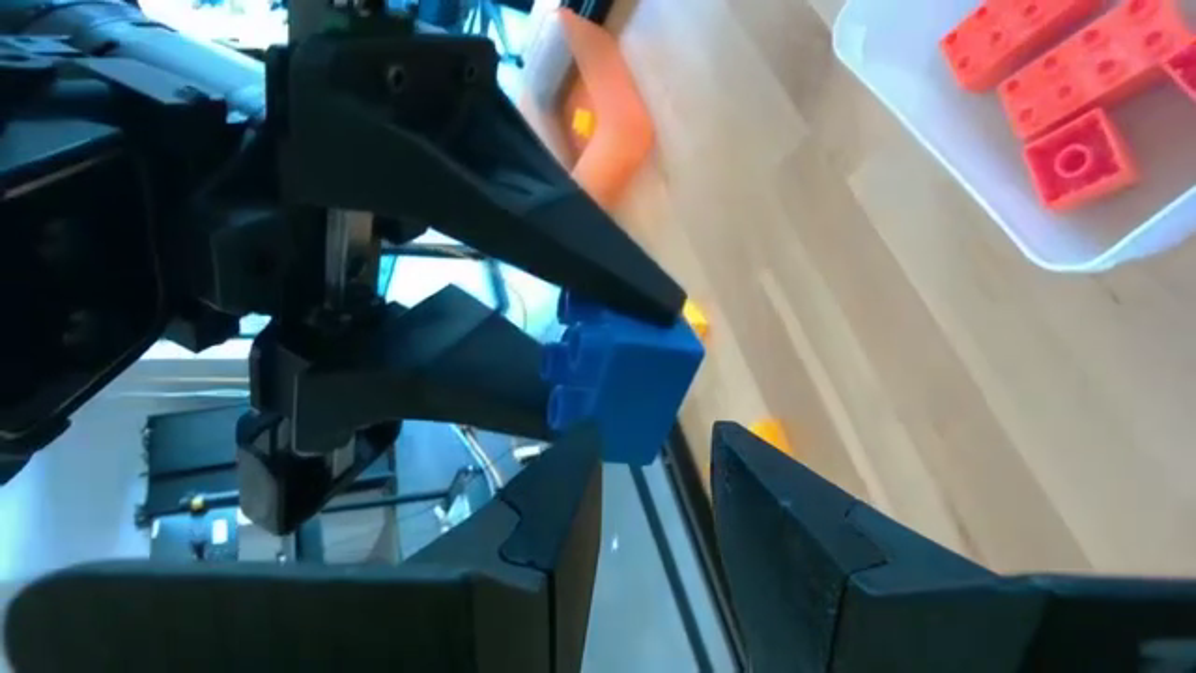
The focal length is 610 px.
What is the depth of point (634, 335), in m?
0.125
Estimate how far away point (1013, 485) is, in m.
0.308
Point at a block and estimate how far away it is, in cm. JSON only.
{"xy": [623, 382], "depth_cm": 12.6}
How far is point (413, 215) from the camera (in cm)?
12.6
